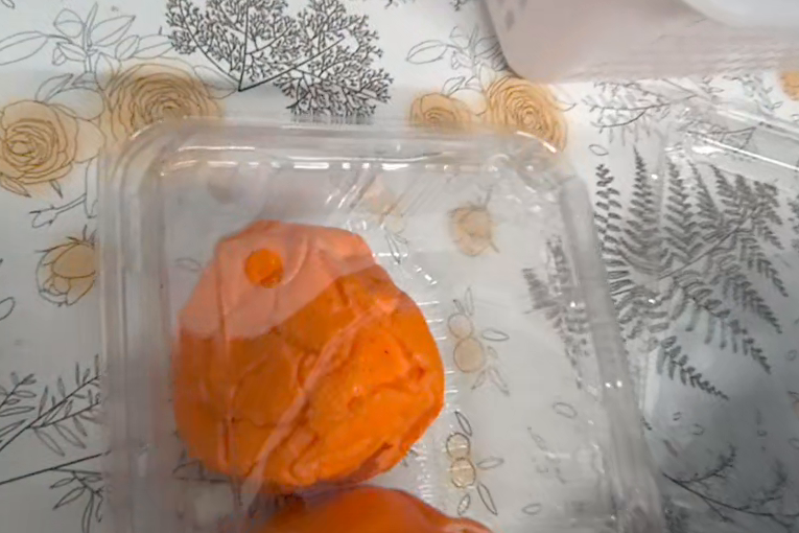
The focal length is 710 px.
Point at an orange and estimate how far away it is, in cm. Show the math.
Position in the image: (306, 362)
Edge pixels: (175, 345), (442, 373)
Size in pixels = √((442 − 175)² + (373 − 345)²) = 268 px
Real size ≈ 6.9 cm
Depth = focal length × real size / size in pixels = 710 × 6.9 / 268 = 18.3 cm
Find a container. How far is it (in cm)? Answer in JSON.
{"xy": [467, 210], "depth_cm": 26.2}
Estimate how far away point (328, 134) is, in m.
0.25
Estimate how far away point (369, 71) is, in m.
0.27
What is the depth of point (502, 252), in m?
0.26
